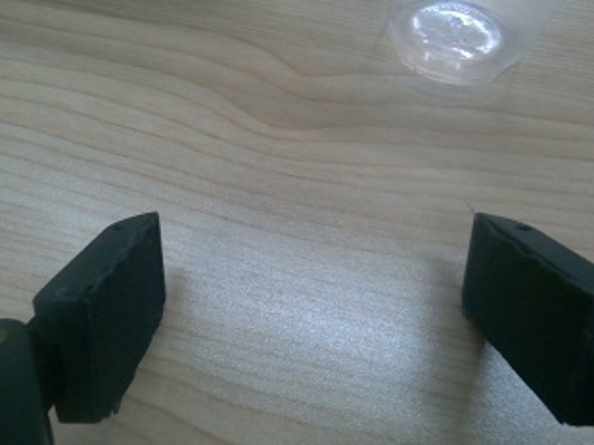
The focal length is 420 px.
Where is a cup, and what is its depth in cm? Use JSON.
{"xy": [464, 27], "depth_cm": 15.2}
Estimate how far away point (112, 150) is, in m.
0.127
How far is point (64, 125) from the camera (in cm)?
13.2
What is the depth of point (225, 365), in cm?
9.7
